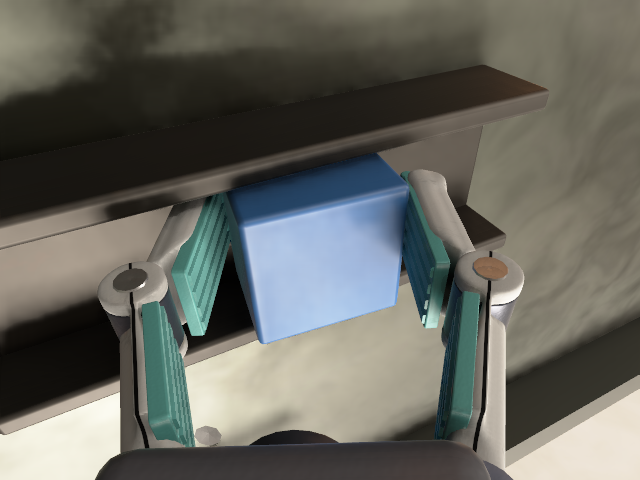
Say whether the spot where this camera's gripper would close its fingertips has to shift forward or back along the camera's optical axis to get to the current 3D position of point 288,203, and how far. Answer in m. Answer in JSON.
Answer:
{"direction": "back", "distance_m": 0.018}

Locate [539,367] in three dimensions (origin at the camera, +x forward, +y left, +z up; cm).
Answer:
(40.8, -20.3, -11.8)

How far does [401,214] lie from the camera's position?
0.425ft

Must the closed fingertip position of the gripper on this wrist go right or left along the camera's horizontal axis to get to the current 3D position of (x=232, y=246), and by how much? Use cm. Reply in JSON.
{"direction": "left", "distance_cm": 2.9}

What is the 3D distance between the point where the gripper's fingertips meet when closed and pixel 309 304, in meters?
0.02

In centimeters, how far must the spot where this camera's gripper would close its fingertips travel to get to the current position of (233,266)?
4.9

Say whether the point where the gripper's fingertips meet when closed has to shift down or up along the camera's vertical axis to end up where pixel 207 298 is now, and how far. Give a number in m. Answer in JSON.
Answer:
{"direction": "down", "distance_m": 0.020}

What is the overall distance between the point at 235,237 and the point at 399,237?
5.0 cm

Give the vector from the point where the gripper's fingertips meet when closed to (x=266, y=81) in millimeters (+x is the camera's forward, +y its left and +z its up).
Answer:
(8, 15, 48)

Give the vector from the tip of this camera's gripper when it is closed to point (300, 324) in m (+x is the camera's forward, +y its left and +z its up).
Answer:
(0.007, 0.004, -0.031)

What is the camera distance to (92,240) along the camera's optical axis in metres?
0.14

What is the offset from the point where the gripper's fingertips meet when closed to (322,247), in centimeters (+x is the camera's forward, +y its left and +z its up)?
(-1.0, -0.3, -0.6)

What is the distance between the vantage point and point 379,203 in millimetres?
124

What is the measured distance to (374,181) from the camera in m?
0.13

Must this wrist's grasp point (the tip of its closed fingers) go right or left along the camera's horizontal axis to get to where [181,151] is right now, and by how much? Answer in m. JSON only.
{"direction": "left", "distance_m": 0.036}

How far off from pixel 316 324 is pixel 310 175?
0.162ft

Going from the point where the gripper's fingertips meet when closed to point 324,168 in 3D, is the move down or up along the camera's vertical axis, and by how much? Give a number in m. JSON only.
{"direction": "up", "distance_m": 0.018}

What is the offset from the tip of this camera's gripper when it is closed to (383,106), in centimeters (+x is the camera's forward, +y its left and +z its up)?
(0.9, -2.3, 4.0)

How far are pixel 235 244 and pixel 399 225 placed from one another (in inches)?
2.01

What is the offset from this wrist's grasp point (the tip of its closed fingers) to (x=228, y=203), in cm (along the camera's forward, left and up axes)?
(-1.1, 2.4, 0.7)
